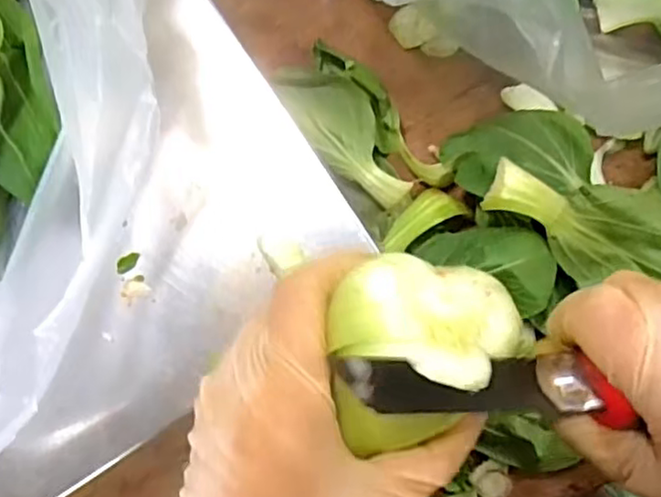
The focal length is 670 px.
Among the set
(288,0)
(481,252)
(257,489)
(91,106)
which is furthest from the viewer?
(288,0)

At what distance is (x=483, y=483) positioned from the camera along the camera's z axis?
0.469m

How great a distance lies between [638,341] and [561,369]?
0.083 feet

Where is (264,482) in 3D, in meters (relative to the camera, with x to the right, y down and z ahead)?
(-0.020, 0.071, 0.204)

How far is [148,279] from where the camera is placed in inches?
14.96

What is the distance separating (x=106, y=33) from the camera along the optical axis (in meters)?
0.306

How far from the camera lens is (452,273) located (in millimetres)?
221

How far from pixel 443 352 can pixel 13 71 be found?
29.0 cm

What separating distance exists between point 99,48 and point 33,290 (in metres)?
0.123

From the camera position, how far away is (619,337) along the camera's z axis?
196 mm

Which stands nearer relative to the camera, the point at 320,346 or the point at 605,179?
the point at 320,346

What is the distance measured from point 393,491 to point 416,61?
0.356 metres

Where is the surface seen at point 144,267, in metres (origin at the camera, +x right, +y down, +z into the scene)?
(-0.105, 0.011, 0.380)

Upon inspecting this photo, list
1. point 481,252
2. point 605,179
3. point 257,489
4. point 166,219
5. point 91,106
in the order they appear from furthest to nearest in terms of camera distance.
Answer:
point 605,179 > point 481,252 > point 166,219 > point 91,106 > point 257,489

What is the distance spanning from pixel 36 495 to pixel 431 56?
38.6 centimetres

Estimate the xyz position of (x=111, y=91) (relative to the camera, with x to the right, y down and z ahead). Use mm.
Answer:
(-101, -72, 312)

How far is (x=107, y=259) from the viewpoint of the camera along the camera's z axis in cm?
37.7

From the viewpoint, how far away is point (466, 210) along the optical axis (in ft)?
1.525

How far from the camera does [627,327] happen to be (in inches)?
7.71

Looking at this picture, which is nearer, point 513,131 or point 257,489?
point 257,489

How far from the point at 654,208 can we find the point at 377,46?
225 mm

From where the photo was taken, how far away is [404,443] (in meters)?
0.217
